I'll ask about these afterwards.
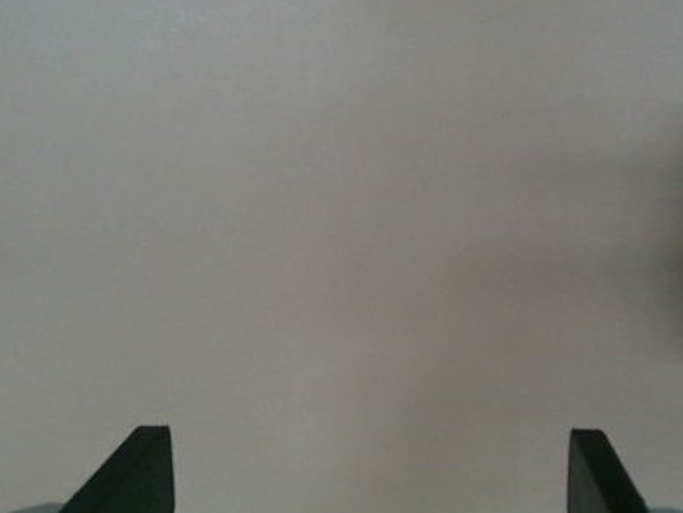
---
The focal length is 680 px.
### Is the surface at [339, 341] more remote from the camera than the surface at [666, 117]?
Yes

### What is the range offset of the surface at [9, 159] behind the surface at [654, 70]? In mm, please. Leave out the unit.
89

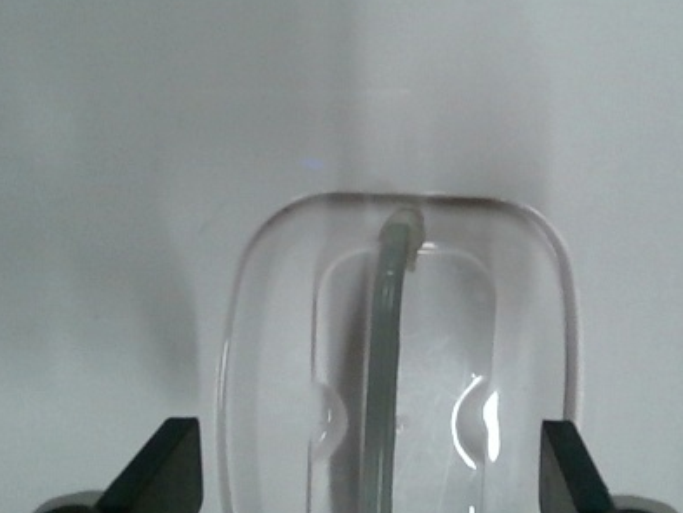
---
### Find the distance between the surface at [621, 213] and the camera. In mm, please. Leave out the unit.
175

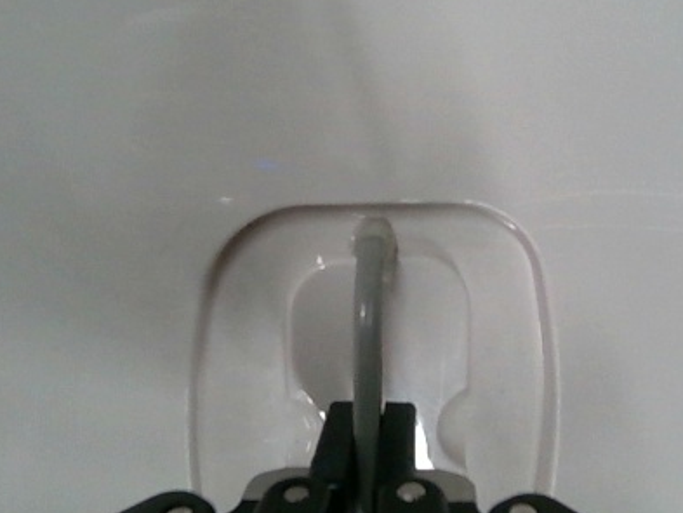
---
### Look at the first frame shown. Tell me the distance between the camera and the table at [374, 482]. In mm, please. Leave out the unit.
707

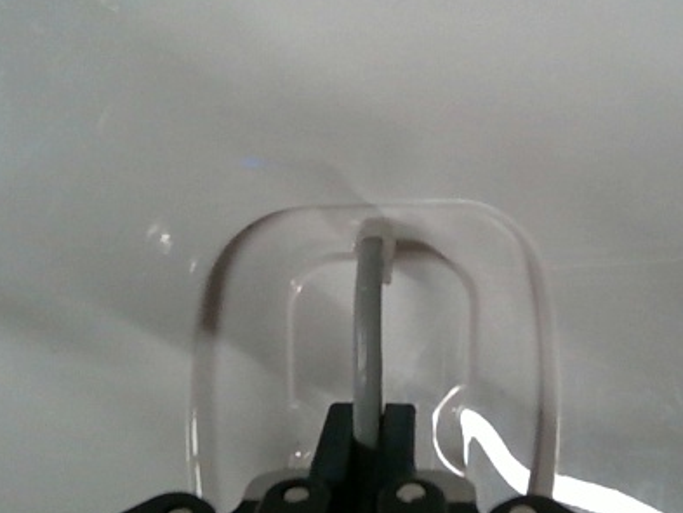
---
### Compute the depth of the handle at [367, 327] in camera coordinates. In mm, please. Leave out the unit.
155

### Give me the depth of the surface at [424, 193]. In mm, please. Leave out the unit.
172

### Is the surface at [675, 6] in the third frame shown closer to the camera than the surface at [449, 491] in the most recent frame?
No

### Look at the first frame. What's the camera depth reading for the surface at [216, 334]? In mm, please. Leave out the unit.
682

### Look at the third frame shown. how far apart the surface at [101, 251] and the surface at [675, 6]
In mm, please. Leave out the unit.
158

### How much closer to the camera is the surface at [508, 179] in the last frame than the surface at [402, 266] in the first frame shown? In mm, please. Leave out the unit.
472

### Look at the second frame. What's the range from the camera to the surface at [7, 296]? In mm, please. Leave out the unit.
181

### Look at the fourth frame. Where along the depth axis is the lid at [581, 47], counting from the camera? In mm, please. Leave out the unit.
163

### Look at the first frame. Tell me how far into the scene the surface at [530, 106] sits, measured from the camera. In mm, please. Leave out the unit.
589

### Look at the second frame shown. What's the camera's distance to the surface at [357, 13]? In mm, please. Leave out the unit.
165

